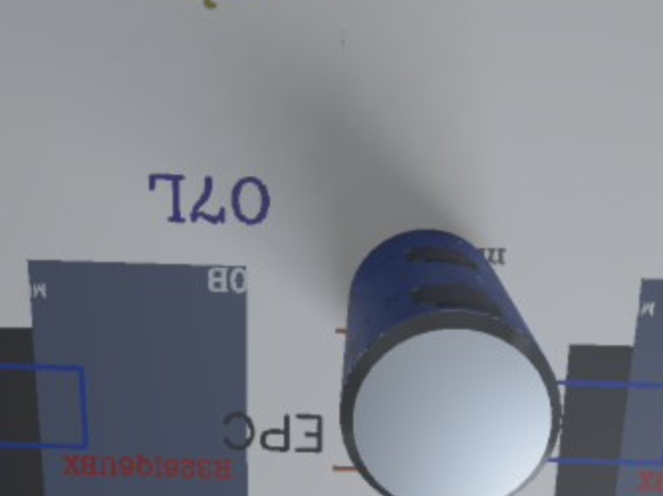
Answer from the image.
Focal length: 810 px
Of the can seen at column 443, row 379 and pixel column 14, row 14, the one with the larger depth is pixel column 14, row 14.
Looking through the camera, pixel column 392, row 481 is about 23.8 cm away.
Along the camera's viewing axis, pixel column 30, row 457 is 37.7 cm out.
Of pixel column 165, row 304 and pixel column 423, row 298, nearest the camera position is pixel column 423, row 298.
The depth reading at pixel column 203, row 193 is 34.5 cm.
